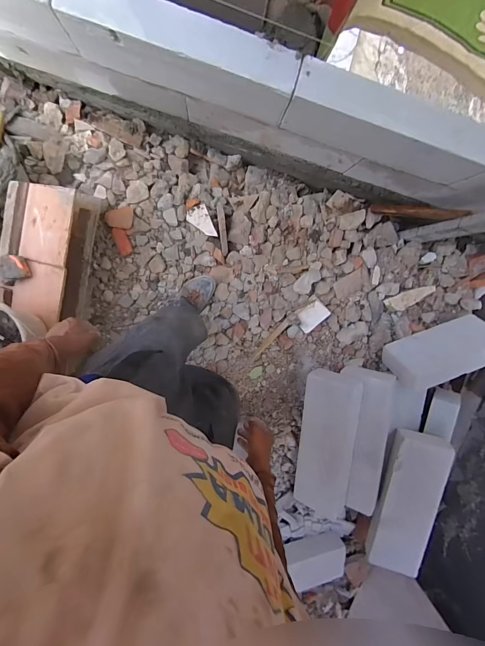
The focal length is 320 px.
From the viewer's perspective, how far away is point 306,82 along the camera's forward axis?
0.842 metres

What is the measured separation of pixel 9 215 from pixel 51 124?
0.456 m

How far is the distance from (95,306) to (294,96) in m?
1.038

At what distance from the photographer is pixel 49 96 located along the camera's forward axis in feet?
4.031

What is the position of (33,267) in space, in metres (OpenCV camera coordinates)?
(-0.676, -0.181, 1.044)

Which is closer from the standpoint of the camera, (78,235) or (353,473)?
(78,235)

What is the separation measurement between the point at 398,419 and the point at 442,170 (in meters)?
0.984

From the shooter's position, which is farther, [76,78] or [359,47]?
[359,47]

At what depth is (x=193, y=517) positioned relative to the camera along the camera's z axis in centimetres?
21.6

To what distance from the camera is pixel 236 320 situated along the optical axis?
142.3cm

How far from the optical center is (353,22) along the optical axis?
1.101 metres

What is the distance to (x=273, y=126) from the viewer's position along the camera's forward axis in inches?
41.36

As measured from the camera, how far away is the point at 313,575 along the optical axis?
1.716 m

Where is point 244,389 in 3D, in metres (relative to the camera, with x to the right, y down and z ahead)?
(0.008, 0.312, 1.512)

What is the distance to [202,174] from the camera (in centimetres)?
142.9

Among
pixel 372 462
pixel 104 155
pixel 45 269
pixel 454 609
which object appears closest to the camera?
pixel 45 269

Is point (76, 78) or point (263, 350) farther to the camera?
point (263, 350)

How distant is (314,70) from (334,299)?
0.885m

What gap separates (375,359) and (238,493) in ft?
4.496

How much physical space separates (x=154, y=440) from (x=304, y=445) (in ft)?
4.524

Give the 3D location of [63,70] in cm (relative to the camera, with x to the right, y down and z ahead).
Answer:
(-58.7, -82.8, 105.3)

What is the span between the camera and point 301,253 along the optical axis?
143.7 cm

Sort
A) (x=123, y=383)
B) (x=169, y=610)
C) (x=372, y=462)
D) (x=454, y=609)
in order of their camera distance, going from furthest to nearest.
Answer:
(x=454, y=609) → (x=372, y=462) → (x=123, y=383) → (x=169, y=610)
